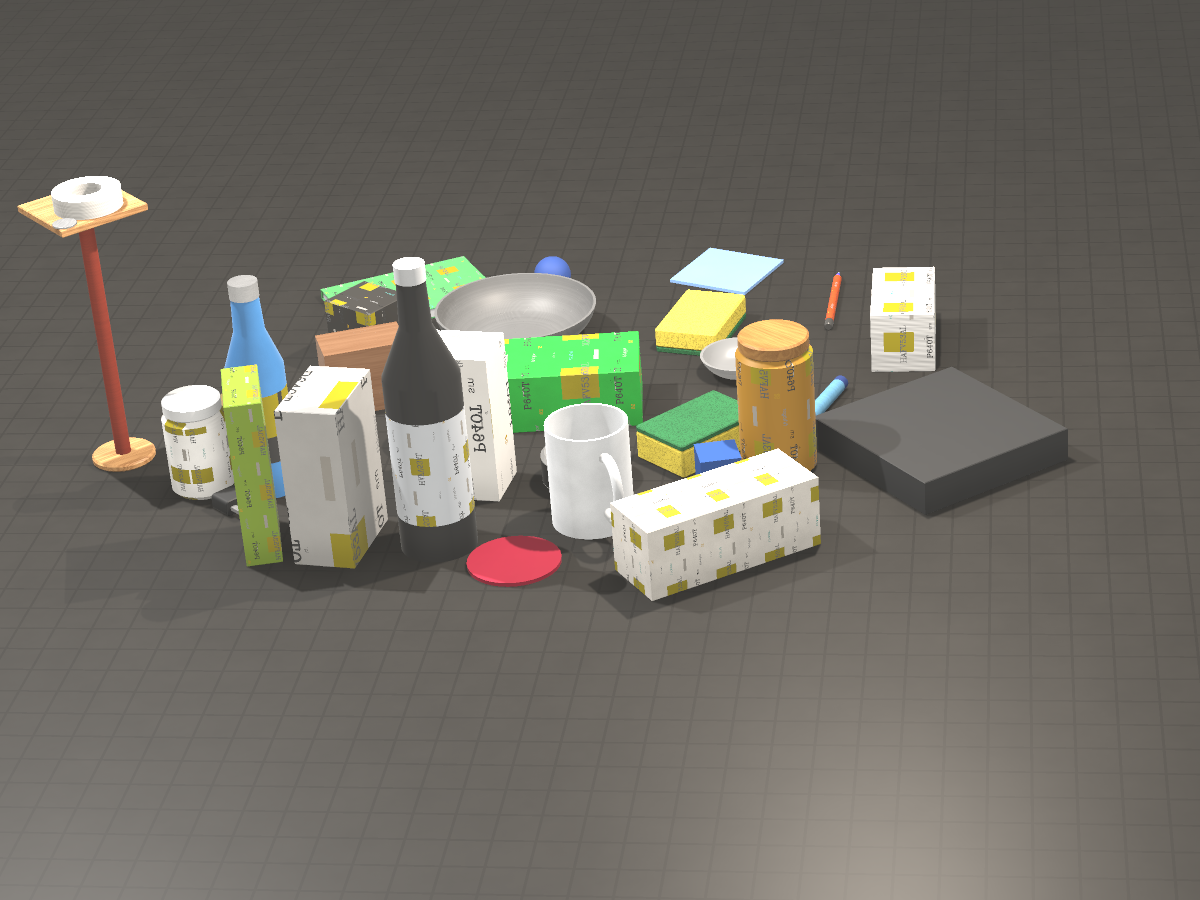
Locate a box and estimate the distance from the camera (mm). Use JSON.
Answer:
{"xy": [940, 439], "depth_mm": 2814}

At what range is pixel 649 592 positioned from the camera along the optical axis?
2643mm

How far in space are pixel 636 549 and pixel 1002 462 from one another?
398mm

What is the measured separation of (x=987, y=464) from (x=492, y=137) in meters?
1.186

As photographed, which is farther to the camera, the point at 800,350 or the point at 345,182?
the point at 345,182

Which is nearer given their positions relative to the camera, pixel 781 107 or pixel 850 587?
pixel 850 587

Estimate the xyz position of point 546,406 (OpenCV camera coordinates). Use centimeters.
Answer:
(-5.6, -4.6, 295.8)

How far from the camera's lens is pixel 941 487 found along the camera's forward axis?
2750 mm

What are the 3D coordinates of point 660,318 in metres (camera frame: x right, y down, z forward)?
(0.069, -0.149, 3.202)

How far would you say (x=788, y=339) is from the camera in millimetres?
2781

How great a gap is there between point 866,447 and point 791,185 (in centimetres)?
78.7

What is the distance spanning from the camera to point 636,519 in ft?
8.638

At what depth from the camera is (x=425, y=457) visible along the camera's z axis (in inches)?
105.71

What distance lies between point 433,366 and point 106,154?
1286 millimetres

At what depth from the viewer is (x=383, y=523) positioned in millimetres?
2810

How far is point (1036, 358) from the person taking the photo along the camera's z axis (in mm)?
3042

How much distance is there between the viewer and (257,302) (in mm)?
2805

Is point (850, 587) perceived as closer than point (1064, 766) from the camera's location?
No

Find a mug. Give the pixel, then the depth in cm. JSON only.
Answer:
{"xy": [587, 467], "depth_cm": 272.1}
